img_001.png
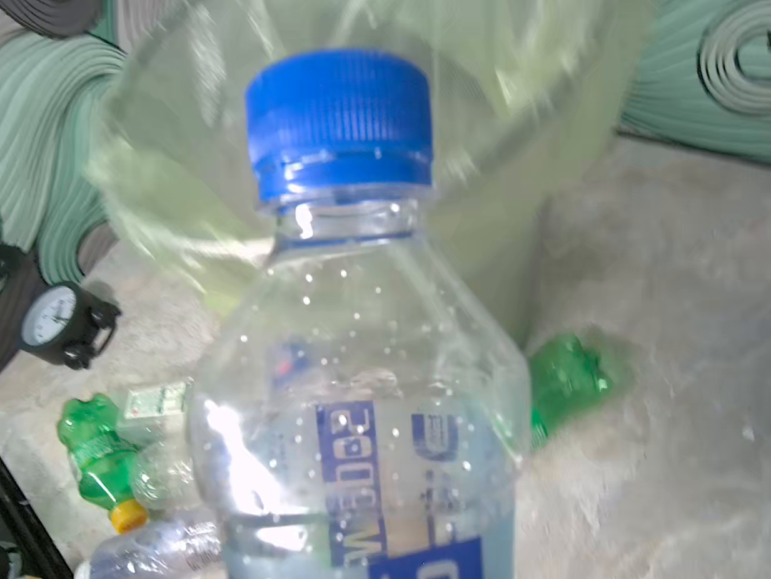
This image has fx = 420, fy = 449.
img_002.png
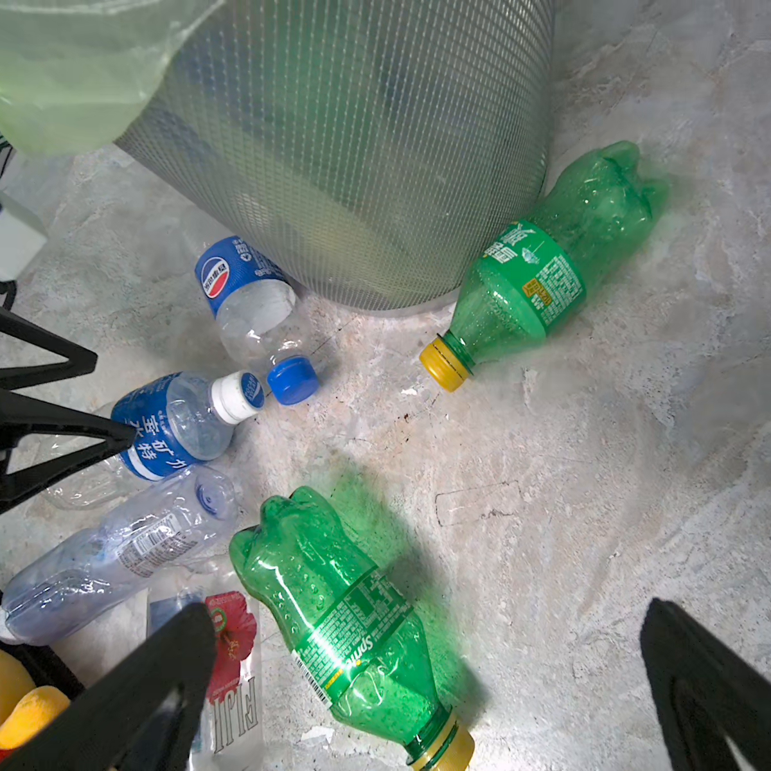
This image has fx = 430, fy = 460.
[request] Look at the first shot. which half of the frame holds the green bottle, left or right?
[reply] Left
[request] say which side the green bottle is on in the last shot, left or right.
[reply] Right
